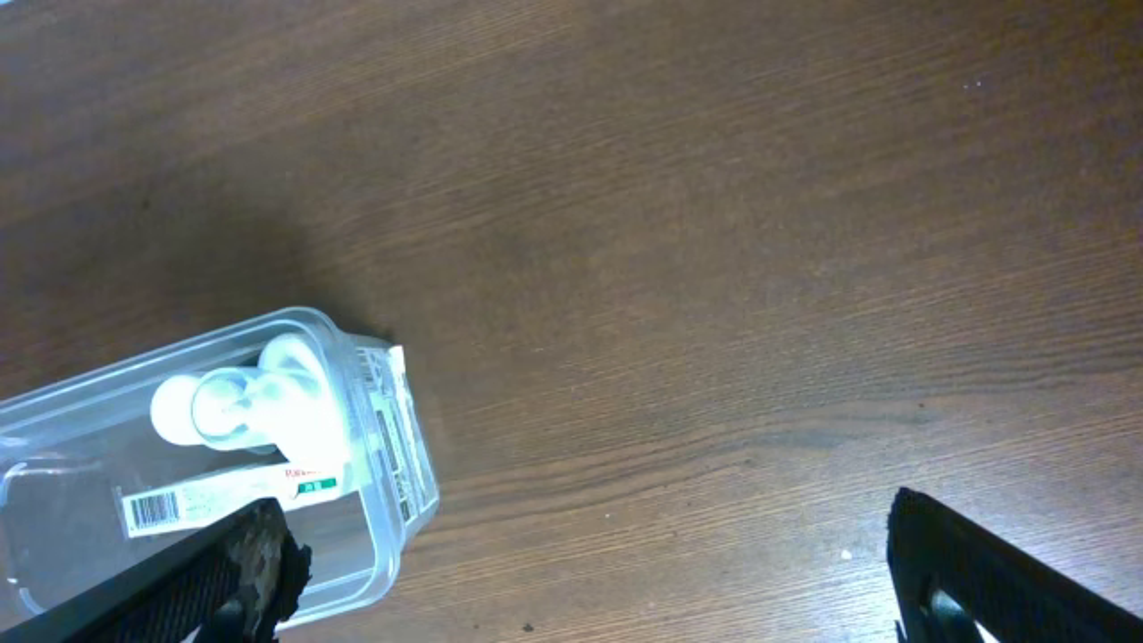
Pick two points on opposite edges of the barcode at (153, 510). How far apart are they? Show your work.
True size ≈ 2.6 cm
Edge pixels: (132, 515), (178, 505)
Apparent size = √((178 - 132)² + (515 - 505)²) = 47 px
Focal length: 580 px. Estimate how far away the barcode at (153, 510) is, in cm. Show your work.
Depth = focal length · true size / apparent size = 580 · 2.6 / 47 = 32.1 cm
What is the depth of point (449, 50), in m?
0.36
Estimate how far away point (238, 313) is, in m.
0.36
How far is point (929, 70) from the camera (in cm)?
32.5
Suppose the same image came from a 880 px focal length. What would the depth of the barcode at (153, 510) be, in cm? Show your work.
Depth = focal length · true size / apparent size = 880 · 2.6 / 47 = 48.7 cm
